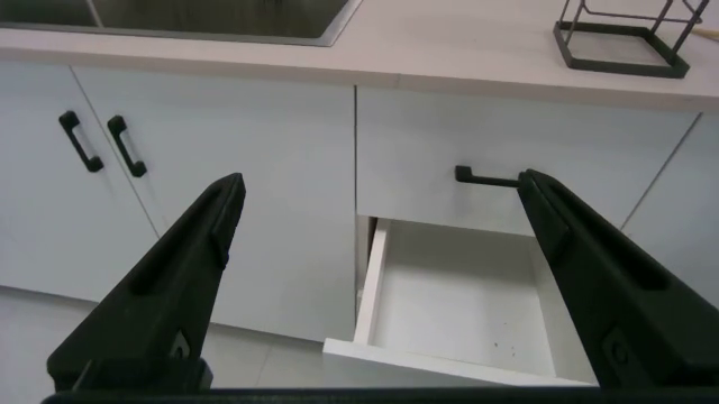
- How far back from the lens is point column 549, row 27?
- 21.3 inches
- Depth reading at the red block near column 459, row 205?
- I'd need a view that shows the red block, and this one doesn't.
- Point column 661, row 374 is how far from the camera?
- 2.7 inches
